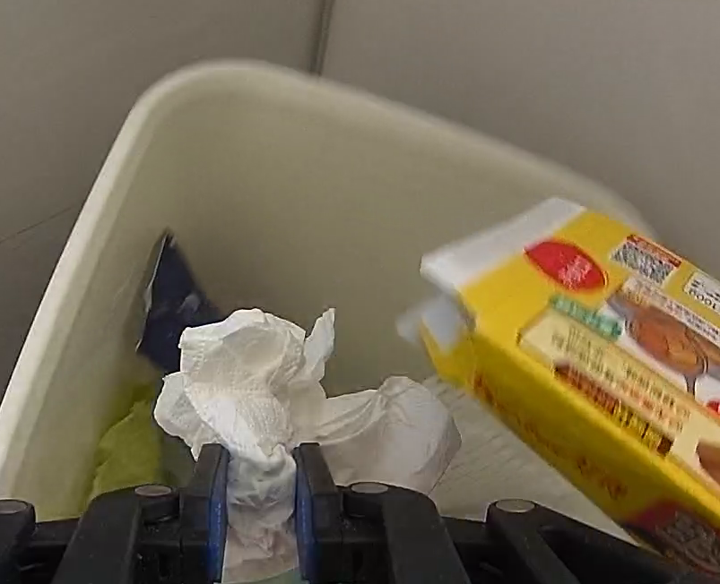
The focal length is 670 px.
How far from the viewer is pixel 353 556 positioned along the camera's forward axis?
0.09 metres

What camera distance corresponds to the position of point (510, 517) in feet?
0.30

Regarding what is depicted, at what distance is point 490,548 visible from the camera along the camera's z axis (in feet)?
0.28

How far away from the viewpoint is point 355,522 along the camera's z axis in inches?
3.74
